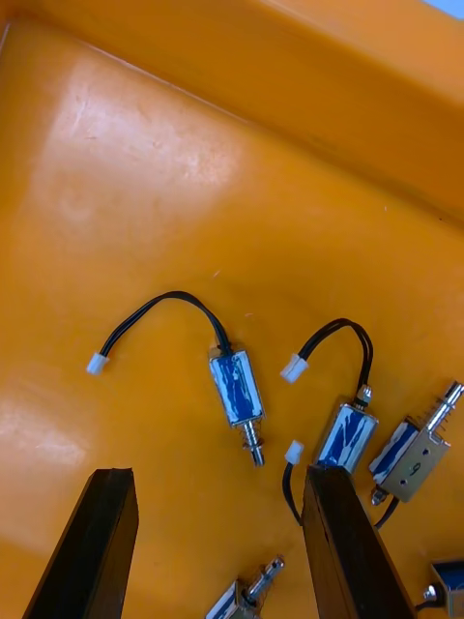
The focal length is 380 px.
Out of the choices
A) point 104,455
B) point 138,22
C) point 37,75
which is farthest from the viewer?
point 104,455

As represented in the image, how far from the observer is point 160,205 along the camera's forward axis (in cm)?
15.1

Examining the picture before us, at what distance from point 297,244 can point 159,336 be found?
0.068m

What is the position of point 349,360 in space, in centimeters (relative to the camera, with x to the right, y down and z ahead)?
(5.3, 2.5, 16.0)

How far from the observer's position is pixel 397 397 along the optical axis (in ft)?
0.531

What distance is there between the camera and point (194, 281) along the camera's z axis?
15.6 centimetres

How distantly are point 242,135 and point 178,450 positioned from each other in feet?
0.441

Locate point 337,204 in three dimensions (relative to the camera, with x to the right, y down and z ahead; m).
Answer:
(0.046, -0.038, 0.150)

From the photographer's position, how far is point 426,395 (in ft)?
0.530

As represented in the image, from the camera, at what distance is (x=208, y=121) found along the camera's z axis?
0.478 ft

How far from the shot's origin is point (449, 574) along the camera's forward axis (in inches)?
6.55

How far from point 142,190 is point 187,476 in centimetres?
12.5

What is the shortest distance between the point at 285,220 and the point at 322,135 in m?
0.034

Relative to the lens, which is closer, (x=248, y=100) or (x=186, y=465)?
(x=248, y=100)

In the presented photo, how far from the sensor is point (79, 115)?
0.146 meters

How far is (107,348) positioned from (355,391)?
0.106 metres

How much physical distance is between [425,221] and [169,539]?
180 mm

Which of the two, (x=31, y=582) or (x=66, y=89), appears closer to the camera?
(x=66, y=89)

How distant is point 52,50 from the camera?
14.3cm

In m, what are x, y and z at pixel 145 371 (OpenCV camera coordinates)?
(-0.033, 0.031, 0.162)

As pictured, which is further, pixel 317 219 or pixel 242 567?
pixel 242 567

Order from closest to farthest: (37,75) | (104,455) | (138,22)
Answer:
(138,22), (37,75), (104,455)

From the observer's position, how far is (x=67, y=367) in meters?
0.162
